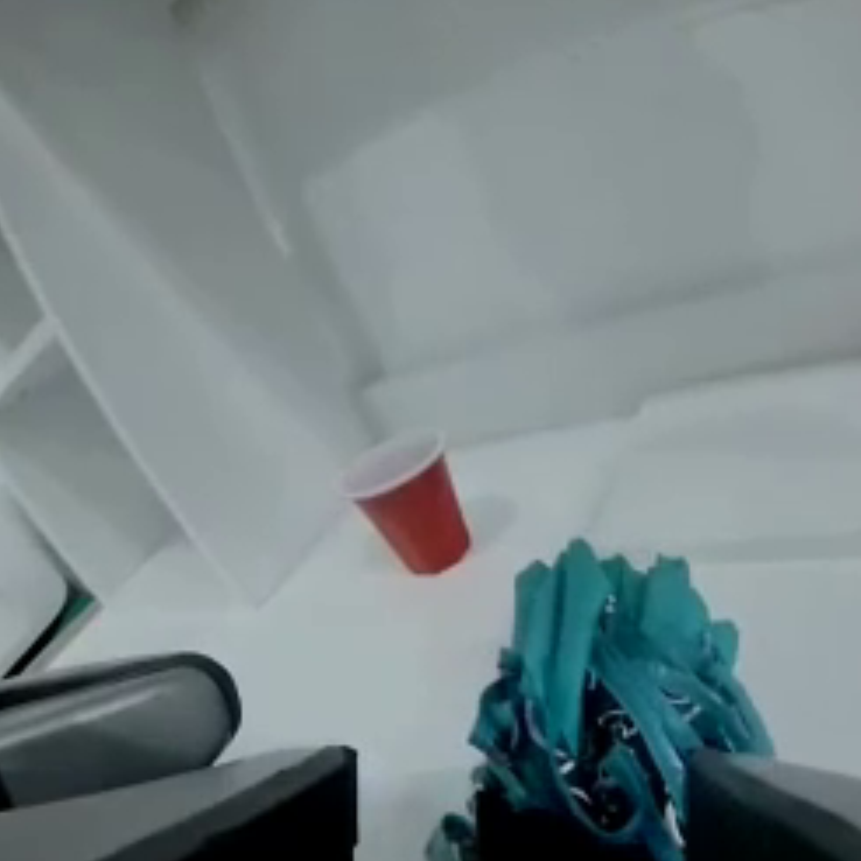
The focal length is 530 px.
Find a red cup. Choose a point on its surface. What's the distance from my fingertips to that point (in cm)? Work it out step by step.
Where the fingertips would meet: pixel (468, 736), depth ≈ 10.7 cm
Red cup: pixel (411, 505), depth ≈ 32.8 cm
Forward = object depth − fingertip depth = 32.8 − 10.7 = 22.1 cm
Right of the fingertips ≈ -5.0 cm
Down from the fingertips ≈ -4.2 cm
Distance = √(forward² + right² + down²) = √(22.1² + (-5.0)² + (-4.2)²) = 23.0 cm
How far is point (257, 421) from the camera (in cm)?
43.2
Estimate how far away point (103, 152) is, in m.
0.30
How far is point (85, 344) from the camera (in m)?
0.30
